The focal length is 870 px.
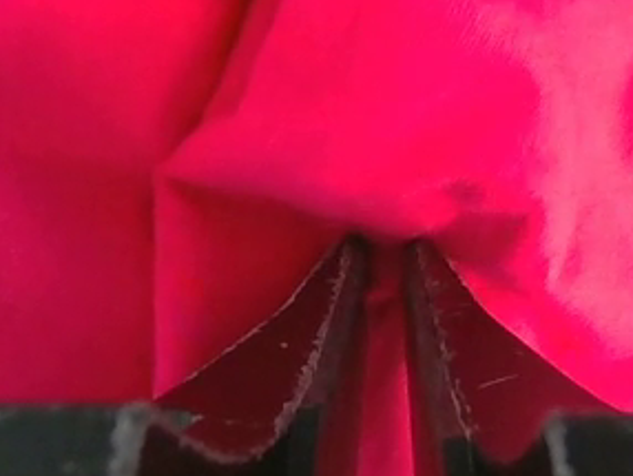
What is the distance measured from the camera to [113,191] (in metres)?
0.139

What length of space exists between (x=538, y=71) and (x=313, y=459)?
0.286 feet

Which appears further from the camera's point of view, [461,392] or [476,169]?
[476,169]

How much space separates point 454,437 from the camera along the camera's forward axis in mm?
71

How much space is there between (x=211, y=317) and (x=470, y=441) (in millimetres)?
80

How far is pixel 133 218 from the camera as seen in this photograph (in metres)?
0.140

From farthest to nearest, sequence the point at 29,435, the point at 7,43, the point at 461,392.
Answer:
the point at 7,43, the point at 461,392, the point at 29,435

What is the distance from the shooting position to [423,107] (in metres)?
0.134

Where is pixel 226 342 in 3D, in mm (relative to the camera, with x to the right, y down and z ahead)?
(-14, 16, 143)

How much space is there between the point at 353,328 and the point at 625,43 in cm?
7.4

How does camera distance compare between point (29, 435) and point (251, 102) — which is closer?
point (29, 435)

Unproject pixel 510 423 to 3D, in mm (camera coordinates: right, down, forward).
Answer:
(17, 16, 75)

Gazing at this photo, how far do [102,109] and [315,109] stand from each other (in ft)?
0.108

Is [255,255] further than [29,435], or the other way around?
[255,255]

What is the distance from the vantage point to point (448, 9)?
0.431 feet

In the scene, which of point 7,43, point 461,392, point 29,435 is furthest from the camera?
point 7,43

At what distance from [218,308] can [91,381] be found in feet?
0.076

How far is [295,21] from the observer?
0.130 meters

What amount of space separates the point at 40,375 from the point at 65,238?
22mm

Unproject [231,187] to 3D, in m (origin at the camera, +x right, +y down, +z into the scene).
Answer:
(-0.013, -0.008, 0.136)

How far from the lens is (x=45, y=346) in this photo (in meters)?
0.142

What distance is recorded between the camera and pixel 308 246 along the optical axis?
14.4cm

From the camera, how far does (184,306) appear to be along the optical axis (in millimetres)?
141
